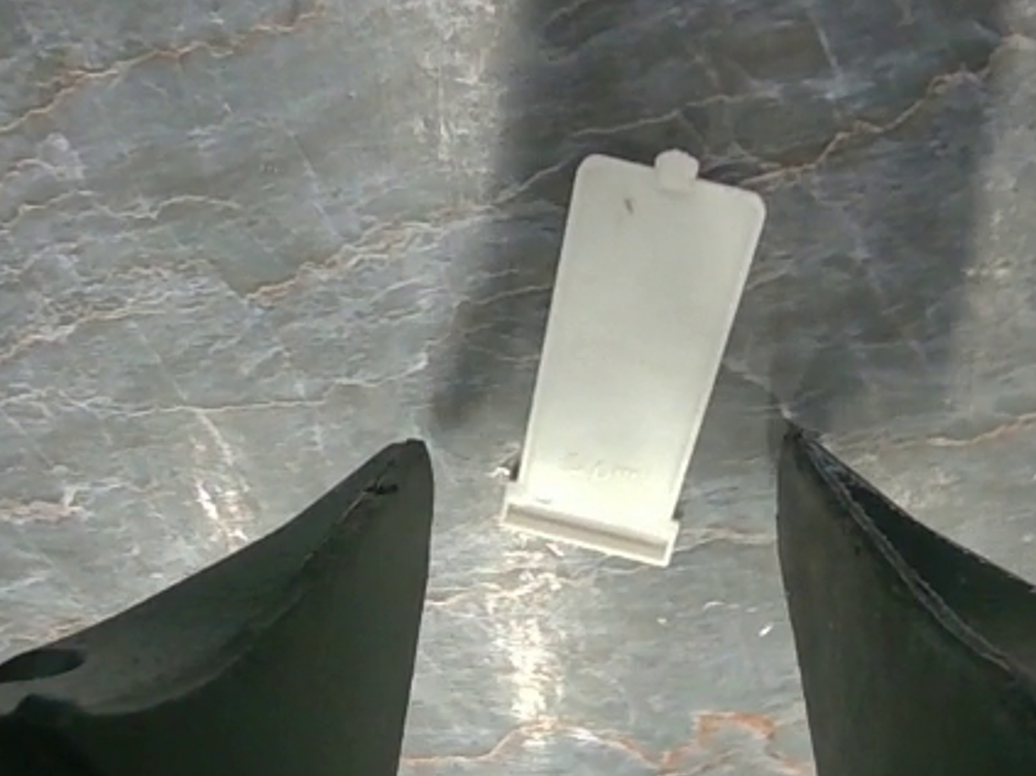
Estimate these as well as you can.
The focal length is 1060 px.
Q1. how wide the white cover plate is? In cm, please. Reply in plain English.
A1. It's about 2.4 centimeters across.

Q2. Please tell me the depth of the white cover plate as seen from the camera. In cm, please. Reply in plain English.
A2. 14.6 centimeters from the camera.

